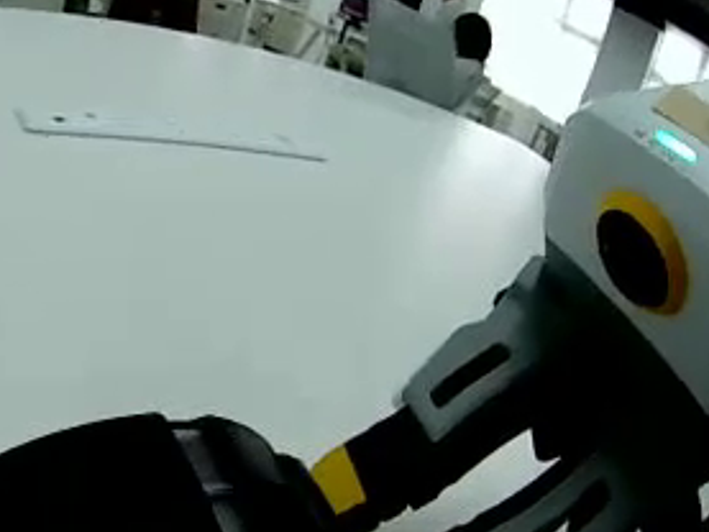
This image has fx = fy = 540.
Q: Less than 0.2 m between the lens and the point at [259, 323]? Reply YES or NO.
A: NO
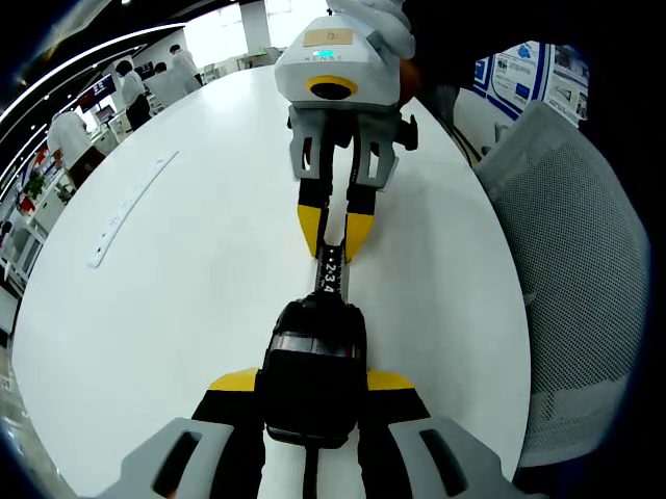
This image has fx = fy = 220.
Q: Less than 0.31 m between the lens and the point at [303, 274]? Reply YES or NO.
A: YES
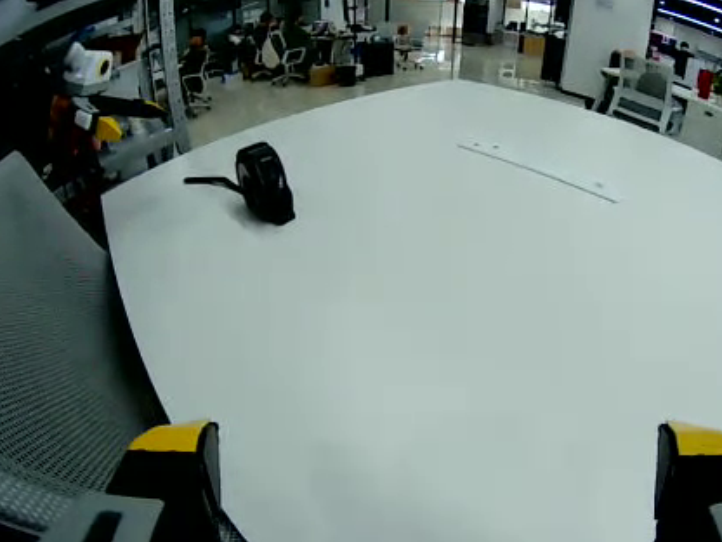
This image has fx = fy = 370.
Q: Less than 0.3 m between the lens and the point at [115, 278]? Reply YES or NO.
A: NO
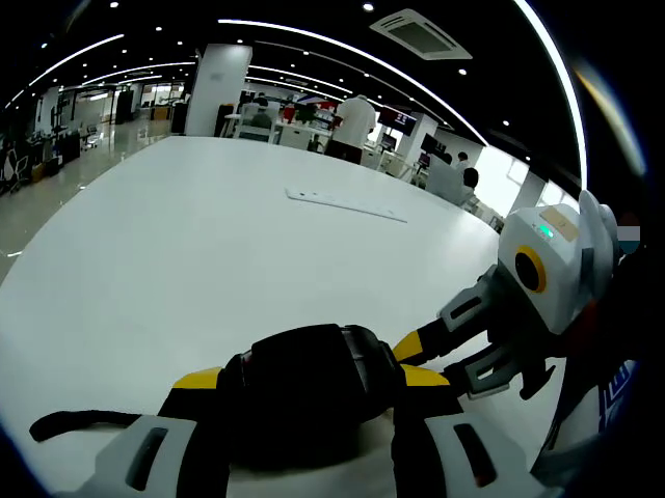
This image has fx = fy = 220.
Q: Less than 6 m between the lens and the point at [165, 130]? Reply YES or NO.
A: YES
